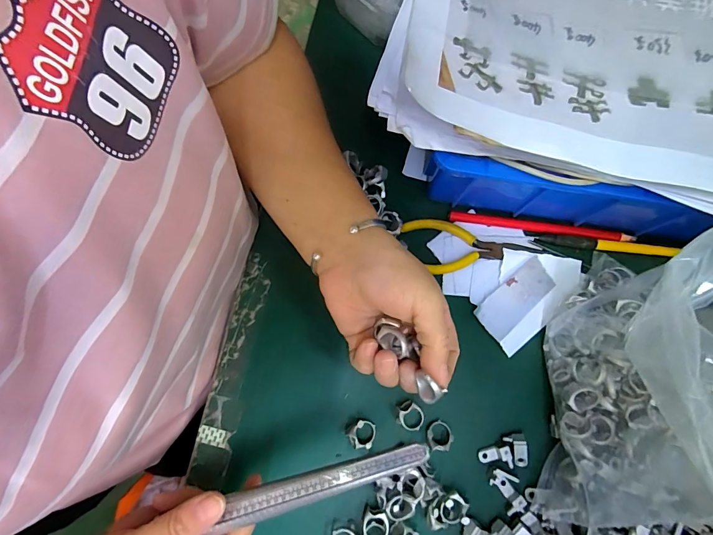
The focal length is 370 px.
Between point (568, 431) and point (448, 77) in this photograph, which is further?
point (568, 431)

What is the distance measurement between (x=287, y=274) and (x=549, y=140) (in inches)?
8.60

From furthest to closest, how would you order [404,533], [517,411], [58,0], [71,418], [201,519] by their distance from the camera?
[517,411] > [404,533] > [201,519] > [71,418] > [58,0]

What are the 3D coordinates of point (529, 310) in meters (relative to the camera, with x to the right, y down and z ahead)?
(0.147, 0.036, 0.317)

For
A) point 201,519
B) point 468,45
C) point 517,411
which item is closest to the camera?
point 201,519

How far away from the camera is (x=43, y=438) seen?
176 mm

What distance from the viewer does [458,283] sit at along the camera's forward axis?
0.32m

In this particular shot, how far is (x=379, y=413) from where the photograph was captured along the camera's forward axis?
0.30 metres

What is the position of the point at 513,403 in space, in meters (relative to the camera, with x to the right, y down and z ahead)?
(0.129, 0.112, 0.307)

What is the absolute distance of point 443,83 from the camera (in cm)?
23.1

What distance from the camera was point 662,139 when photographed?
24.0 centimetres

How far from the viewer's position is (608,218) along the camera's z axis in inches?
12.35

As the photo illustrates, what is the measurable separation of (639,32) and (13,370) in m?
0.41

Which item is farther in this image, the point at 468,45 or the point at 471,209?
the point at 471,209

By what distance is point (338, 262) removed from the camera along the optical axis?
240 mm

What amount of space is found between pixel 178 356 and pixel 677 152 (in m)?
0.35

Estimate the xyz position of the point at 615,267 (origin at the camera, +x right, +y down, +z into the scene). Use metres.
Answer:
(0.218, 0.000, 0.314)

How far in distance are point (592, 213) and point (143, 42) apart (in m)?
0.33

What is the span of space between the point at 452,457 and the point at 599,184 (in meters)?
0.23

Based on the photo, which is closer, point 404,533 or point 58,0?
point 58,0

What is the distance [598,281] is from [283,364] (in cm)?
27.1

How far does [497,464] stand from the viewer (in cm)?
29.3

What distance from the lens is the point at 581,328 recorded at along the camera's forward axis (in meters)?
0.29
